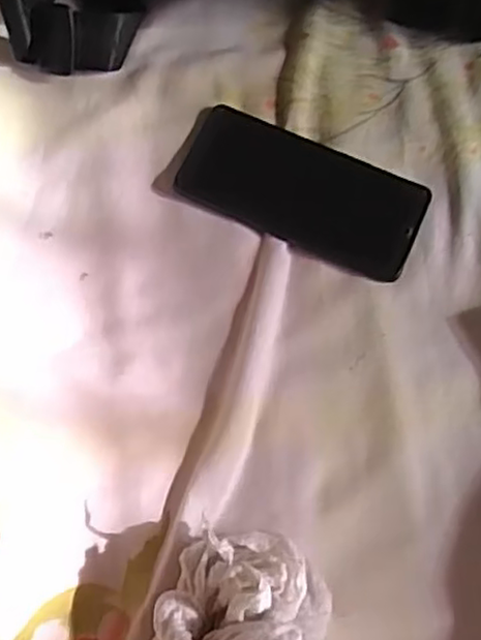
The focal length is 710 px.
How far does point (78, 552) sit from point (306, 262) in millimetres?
228

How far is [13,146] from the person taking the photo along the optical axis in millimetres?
470

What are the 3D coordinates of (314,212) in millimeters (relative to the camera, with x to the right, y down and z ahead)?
(50, -72, 477)

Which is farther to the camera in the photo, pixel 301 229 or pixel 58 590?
pixel 301 229

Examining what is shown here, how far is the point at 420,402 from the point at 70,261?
0.241 m

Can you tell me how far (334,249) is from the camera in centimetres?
47.3

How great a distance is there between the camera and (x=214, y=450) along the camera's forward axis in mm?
424

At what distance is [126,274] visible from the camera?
18.44 inches

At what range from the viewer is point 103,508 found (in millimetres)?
415

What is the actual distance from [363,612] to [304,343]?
0.526 ft

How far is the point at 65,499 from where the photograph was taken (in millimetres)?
401

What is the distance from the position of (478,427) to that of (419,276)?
0.340ft

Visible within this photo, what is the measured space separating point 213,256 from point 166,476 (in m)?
0.145

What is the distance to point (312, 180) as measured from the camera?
0.484 m

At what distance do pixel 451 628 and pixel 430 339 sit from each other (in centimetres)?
16.9

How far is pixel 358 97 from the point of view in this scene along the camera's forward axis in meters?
0.515

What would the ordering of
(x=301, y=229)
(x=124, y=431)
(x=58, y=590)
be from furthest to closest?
(x=301, y=229) → (x=124, y=431) → (x=58, y=590)

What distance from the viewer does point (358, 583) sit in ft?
1.343

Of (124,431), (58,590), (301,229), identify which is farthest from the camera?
(301,229)

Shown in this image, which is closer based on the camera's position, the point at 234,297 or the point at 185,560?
the point at 185,560

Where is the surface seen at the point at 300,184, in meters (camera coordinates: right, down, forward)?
(0.041, -0.092, 0.483)

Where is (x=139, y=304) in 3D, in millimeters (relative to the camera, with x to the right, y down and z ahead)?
(-65, -10, 460)

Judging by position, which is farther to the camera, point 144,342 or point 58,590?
point 144,342
